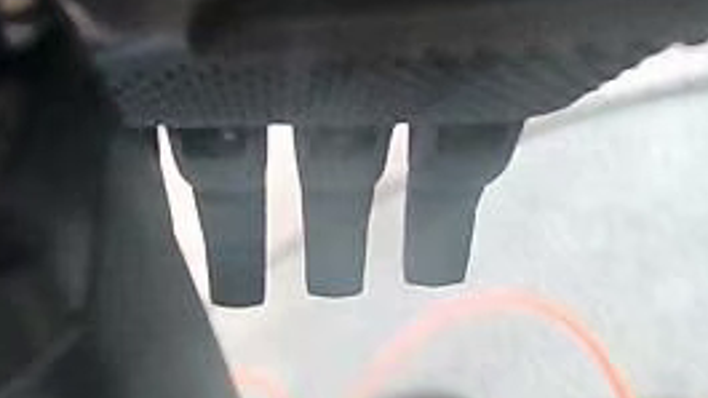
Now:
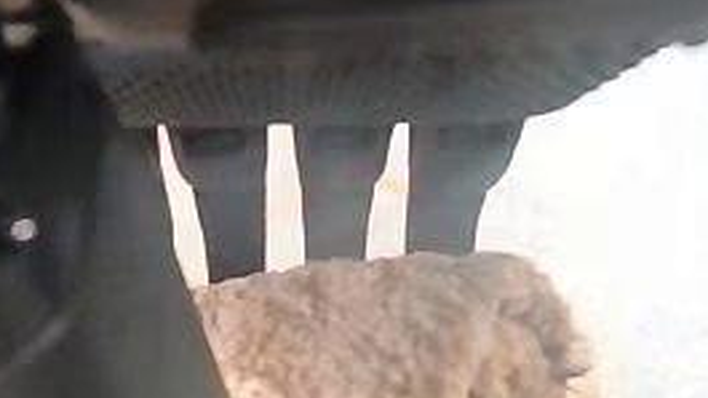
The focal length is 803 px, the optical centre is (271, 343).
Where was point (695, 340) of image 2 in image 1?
out of view
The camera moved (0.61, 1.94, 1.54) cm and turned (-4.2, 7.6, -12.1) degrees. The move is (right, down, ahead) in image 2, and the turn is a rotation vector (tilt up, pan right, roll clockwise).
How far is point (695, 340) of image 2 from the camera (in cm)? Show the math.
In image 1: out of view, so can't triangulate
Estimated depth ≈ 53.0 cm
